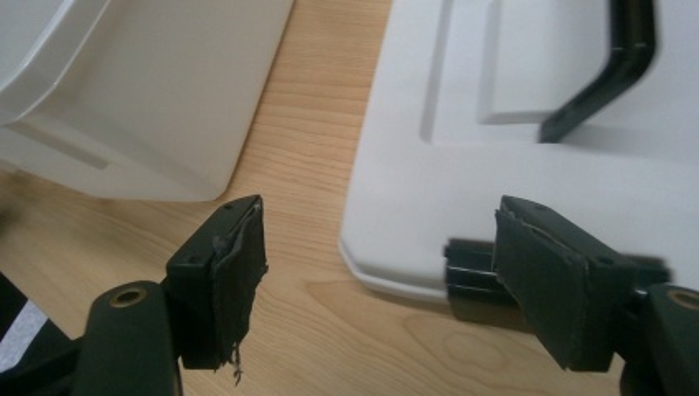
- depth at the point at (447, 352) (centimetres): 16
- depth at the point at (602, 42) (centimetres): 15
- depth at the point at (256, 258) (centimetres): 9
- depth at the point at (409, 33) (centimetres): 20
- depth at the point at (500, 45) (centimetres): 18
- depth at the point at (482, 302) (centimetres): 14
